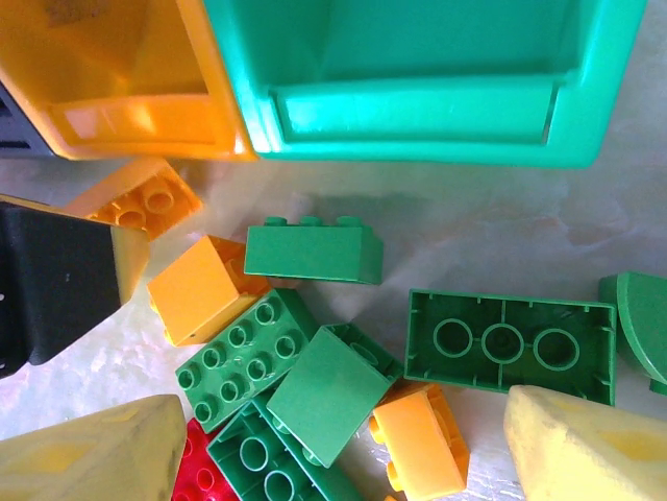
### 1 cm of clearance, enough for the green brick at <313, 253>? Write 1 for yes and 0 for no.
0

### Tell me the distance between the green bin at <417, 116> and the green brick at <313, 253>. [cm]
Roughly 6.0 cm

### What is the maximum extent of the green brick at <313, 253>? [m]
Roughly 0.055 m

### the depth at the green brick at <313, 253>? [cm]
Roughly 15.1 cm

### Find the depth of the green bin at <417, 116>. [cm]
Roughly 13.7 cm

